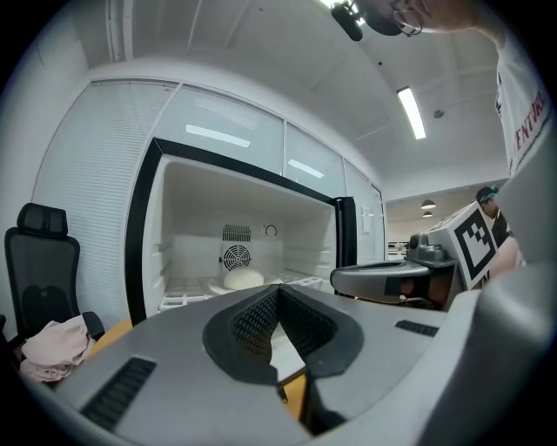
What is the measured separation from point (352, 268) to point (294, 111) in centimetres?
188.0

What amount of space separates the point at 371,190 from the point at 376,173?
855mm

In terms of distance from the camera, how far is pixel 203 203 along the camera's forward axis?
0.879 ft

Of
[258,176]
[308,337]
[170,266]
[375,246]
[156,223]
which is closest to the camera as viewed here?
[308,337]

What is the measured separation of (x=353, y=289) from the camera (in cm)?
11.6

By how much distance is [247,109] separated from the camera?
1002 millimetres

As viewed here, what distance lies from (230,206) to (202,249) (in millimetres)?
135

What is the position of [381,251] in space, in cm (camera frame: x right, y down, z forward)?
(234.3, 68.2, 249.1)

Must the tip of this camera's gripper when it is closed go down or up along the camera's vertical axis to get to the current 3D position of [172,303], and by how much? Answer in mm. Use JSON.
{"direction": "down", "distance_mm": 68}

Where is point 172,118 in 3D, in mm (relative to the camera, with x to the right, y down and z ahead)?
(-760, -739, 644)

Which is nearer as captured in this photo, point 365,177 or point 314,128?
point 314,128

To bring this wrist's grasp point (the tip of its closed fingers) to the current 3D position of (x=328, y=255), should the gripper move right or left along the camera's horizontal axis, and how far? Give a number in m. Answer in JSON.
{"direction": "right", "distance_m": 0.121}

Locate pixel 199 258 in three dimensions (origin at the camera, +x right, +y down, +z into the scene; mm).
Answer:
(-203, 96, 303)

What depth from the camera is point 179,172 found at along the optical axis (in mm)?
143

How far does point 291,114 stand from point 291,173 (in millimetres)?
832

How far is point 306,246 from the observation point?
379 millimetres

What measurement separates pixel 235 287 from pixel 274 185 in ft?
0.633

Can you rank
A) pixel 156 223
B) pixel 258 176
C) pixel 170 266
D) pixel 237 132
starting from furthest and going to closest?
pixel 237 132, pixel 170 266, pixel 258 176, pixel 156 223

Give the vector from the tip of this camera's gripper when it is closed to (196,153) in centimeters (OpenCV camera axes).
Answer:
(-11.4, -14.1, 3.3)

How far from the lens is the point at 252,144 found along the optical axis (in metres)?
0.988

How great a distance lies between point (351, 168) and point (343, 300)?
2391mm

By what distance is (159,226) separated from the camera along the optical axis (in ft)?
0.442

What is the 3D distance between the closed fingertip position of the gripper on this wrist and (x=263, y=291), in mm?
26

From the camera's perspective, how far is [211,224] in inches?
13.06

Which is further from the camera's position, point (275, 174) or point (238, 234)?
point (238, 234)

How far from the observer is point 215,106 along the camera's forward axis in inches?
32.70
